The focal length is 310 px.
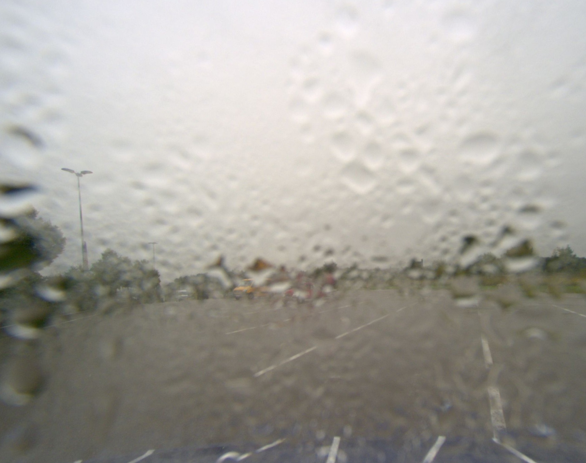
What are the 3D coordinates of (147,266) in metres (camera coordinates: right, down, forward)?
(-20.71, 5.48, 48.94)

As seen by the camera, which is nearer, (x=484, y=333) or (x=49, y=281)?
(x=484, y=333)

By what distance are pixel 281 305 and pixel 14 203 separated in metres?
14.6

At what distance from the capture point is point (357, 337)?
816cm

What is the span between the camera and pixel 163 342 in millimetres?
9335

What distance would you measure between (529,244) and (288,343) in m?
59.5

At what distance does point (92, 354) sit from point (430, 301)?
712 inches

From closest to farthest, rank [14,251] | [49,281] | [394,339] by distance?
1. [394,339]
2. [14,251]
3. [49,281]

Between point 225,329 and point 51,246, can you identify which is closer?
point 225,329

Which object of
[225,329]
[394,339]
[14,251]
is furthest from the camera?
[14,251]

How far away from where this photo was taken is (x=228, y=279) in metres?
55.8

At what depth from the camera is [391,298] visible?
2333 centimetres

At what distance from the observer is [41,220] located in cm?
1889

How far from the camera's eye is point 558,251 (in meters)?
64.9

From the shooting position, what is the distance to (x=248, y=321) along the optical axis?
13.4m

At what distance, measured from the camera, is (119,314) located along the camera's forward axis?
18882 millimetres

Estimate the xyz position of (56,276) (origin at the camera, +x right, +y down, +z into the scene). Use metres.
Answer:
(-16.11, 3.37, 24.08)

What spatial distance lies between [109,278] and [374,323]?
82.2 ft

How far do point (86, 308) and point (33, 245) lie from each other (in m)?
7.26

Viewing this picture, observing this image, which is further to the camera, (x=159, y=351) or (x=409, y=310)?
(x=409, y=310)

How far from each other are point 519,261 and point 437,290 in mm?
32608

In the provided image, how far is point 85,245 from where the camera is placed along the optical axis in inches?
1042

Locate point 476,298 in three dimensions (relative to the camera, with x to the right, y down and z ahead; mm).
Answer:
(13015, 4591, 19721)
